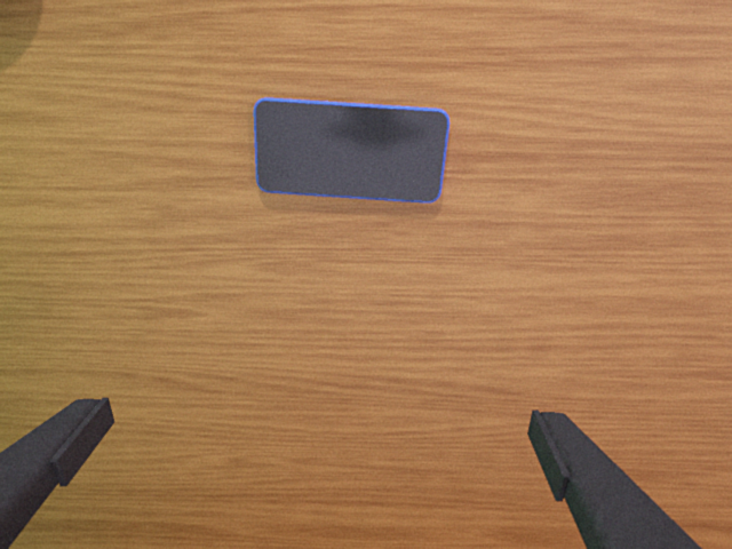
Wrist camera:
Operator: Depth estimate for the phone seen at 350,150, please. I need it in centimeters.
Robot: 36 centimeters
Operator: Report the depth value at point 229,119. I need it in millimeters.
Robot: 362 millimeters
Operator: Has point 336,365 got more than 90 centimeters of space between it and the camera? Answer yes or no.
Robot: no
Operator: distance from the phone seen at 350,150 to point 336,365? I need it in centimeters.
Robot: 21 centimeters
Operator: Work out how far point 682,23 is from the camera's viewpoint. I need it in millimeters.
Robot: 326 millimeters
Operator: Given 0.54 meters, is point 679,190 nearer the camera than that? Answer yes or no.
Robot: yes
